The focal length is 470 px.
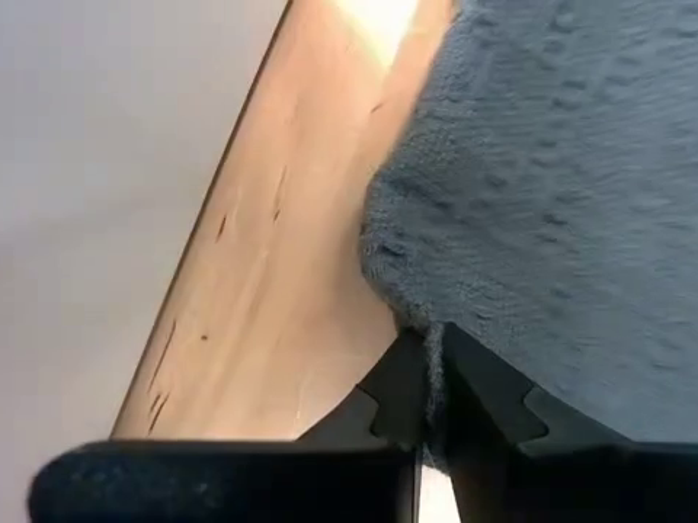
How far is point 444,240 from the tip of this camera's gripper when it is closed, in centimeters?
3.6

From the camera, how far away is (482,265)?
13.0 cm

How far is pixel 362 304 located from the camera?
14.1cm

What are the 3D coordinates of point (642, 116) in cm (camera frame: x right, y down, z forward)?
(8.0, -4.0, 12.2)

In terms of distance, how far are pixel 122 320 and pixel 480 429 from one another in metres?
0.13

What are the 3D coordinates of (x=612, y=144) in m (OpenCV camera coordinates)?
(0.073, -0.032, 0.123)

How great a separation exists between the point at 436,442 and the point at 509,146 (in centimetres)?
8.1

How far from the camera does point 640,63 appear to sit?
0.12 m

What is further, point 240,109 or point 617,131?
point 240,109

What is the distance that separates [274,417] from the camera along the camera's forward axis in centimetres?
14.7

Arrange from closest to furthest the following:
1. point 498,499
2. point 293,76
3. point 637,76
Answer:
1. point 498,499
2. point 637,76
3. point 293,76

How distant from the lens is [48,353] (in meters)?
0.16

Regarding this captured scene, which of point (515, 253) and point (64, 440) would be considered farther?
point (64, 440)

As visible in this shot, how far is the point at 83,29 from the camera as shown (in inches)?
6.34

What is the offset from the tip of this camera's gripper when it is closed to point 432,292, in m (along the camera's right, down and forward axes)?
(0.004, -0.011, 0.023)

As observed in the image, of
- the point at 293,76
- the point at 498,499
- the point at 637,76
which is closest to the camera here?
the point at 498,499

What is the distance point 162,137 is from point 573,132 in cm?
12.4

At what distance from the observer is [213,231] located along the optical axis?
15.2 cm

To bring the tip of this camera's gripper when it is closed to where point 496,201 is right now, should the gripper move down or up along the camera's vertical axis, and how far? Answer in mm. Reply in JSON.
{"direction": "up", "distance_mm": 37}

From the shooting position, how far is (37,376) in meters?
0.17

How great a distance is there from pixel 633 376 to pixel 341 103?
0.12 metres

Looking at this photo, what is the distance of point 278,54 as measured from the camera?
14.8cm

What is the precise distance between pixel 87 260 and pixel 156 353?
3.8 centimetres

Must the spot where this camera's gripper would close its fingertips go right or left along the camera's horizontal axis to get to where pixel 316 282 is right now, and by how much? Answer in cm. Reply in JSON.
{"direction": "left", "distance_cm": 2.9}

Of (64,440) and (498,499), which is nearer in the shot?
(498,499)

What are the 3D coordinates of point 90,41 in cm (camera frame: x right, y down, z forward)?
(-8.4, -7.2, 16.1)

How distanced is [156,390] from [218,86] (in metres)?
0.10
